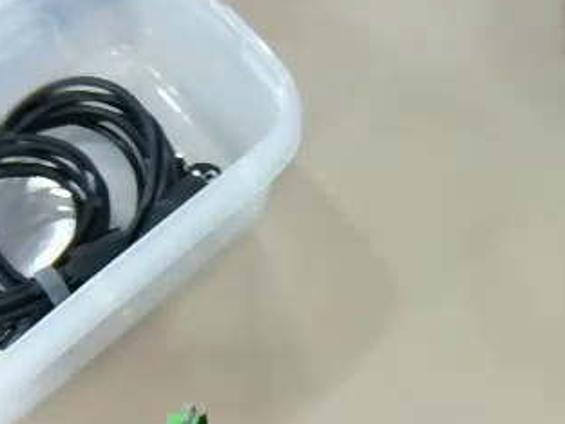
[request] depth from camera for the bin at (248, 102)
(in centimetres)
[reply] 38 cm.
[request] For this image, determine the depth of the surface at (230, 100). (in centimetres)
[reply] 40 cm.
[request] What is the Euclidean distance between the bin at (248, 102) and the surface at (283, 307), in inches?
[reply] 5 in.
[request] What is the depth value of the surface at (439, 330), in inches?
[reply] 15 in.
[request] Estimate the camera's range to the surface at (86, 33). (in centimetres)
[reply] 44 cm.
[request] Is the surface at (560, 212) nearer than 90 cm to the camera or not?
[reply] Yes.
